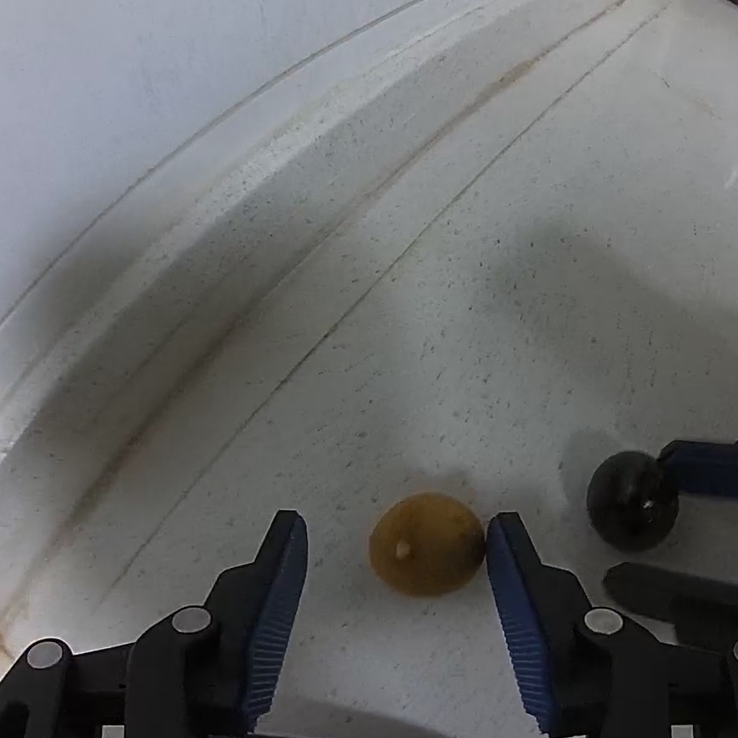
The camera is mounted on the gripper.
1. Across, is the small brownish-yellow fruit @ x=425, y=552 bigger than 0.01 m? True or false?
True
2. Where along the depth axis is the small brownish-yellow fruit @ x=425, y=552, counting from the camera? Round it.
The small brownish-yellow fruit @ x=425, y=552 sits about 12 cm away.
